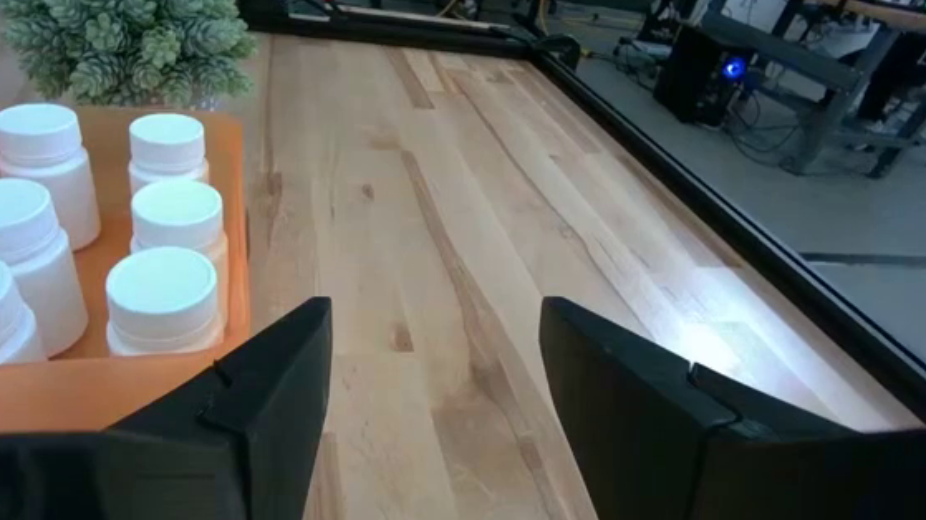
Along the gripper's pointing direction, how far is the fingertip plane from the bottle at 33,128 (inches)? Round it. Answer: The gripper's remaining advance to be level with the bottle at 33,128 is 6 in.
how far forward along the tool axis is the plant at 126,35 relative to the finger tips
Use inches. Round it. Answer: Along the gripper's pointing direction, the plant at 126,35 lies ahead of the fingertips by 9 in.
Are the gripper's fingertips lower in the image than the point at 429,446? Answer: No.
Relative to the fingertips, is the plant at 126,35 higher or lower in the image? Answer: The plant at 126,35 is higher in the image.
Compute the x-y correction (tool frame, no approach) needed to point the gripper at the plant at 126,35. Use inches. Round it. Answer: The alignment correction needed for the plant at 126,35 in the end effector's frame is 7 in left and 2 in up.
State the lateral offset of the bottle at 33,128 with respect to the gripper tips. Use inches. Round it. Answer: The side-to-side move that centers the gripper on the bottle at 33,128 is 7 in left.
